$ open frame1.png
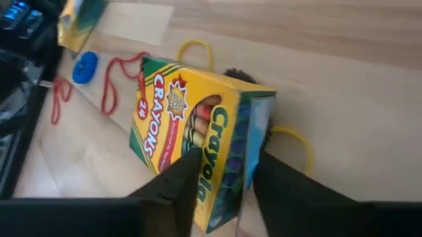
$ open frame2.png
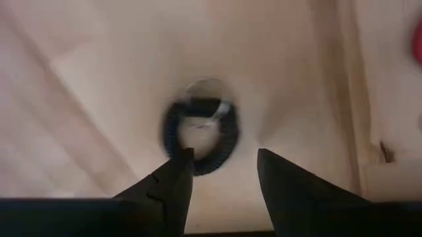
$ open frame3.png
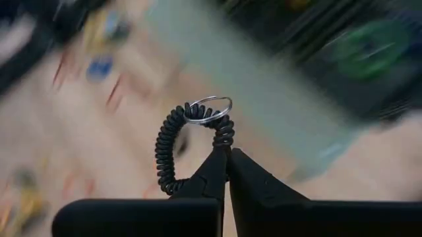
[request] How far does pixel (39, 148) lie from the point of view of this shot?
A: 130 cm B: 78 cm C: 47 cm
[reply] C
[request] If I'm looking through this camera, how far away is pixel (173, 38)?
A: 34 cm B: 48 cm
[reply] B
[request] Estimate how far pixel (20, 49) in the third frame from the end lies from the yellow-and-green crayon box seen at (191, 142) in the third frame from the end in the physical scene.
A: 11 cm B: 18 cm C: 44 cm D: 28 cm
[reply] C
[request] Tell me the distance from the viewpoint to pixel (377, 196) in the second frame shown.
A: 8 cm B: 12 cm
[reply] B
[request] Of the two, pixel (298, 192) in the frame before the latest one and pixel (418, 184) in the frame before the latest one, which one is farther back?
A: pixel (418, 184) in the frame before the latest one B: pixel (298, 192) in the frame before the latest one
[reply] A
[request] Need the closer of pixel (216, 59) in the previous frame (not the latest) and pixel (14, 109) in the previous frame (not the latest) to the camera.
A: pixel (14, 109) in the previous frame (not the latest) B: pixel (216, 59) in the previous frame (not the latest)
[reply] B
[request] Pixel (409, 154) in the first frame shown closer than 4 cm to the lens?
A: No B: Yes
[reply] A
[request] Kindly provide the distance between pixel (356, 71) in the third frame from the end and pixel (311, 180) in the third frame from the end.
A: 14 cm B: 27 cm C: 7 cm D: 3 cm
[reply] C
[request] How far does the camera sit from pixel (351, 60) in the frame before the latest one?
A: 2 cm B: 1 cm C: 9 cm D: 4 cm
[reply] C
